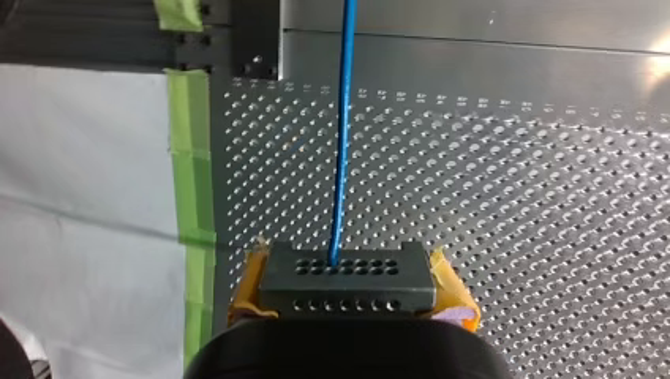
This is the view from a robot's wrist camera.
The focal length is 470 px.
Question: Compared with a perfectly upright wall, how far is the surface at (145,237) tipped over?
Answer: 88 deg

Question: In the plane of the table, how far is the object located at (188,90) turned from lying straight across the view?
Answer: 87 deg

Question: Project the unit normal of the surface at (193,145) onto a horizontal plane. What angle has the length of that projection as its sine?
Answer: 0 deg

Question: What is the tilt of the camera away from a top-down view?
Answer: 23 deg

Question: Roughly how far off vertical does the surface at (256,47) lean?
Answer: 88 deg

